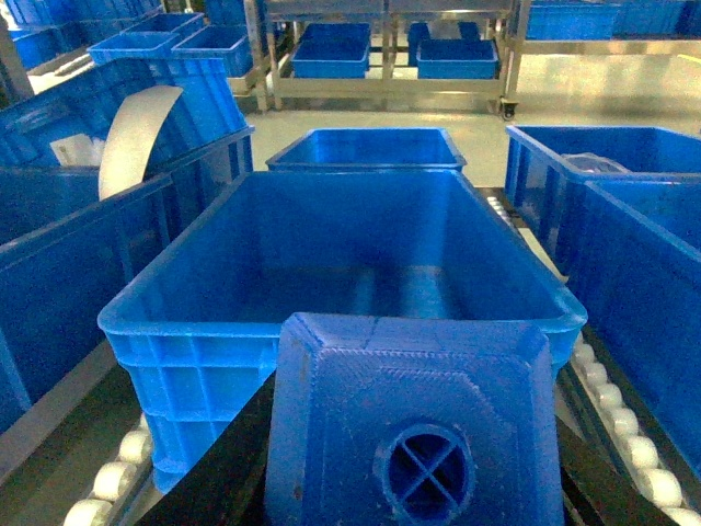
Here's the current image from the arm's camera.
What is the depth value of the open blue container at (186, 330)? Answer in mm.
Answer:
269 mm
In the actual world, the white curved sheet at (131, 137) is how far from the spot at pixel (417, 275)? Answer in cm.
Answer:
46.0 cm
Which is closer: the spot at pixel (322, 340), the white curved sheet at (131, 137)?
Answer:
the spot at pixel (322, 340)
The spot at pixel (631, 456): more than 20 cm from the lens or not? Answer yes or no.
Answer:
yes
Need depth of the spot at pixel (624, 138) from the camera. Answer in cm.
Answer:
100.5 cm
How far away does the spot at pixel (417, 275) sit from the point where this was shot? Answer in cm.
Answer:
68.1 cm
